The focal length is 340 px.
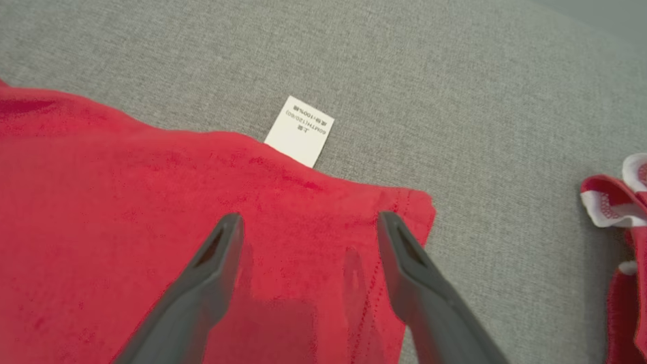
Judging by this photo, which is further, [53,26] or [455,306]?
[53,26]

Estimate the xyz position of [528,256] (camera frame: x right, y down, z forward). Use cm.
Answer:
(10.6, 3.8, 18.0)

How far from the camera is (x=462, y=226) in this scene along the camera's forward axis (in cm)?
17.7

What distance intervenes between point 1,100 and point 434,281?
0.180m

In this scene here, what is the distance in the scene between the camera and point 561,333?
6.74 inches

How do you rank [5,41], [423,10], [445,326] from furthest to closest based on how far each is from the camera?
1. [423,10]
2. [5,41]
3. [445,326]

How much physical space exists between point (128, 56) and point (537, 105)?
0.240m

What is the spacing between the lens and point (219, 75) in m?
0.175

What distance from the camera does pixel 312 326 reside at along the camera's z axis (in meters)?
0.142

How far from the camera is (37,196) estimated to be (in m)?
0.130

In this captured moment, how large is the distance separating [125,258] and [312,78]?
5.07 inches

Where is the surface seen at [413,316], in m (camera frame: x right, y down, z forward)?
(0.021, 0.032, 0.080)

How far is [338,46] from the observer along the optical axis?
20.0 cm

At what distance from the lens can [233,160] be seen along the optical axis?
0.147m

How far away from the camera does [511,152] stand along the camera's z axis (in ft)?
0.659

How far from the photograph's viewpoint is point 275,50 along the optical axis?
0.619 ft

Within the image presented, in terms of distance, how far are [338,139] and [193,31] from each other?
3.93 inches

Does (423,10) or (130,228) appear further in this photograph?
(423,10)

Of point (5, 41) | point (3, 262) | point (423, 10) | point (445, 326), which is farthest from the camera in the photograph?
point (423, 10)

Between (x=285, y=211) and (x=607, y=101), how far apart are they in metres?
0.235

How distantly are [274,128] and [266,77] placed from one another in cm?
3.9

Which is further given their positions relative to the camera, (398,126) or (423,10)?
(423,10)

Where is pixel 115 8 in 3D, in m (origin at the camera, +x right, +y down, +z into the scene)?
(-0.114, -0.096, 0.176)
